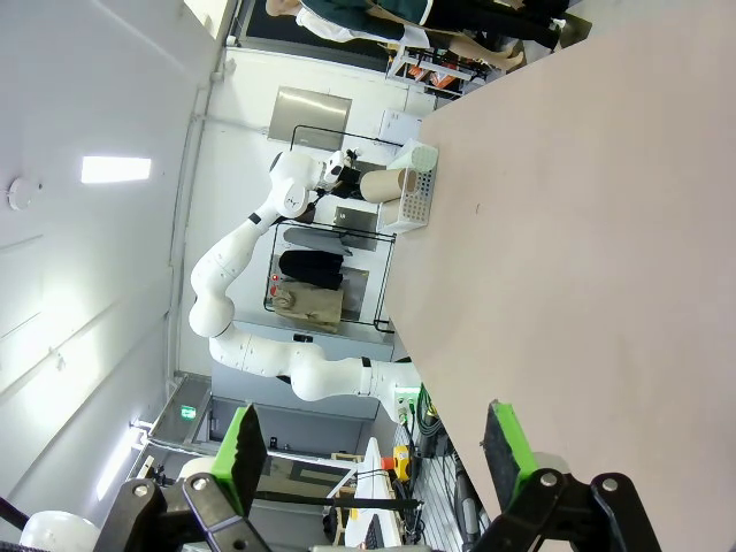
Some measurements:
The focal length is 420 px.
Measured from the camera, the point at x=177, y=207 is 364 centimeters away.
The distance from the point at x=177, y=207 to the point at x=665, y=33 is 402 centimeters.
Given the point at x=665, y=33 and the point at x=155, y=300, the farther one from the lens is the point at x=155, y=300.
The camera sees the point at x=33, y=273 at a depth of 163 centimeters.
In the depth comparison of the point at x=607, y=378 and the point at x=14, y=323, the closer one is the point at x=607, y=378.
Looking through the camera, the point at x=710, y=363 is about 22 centimeters away.
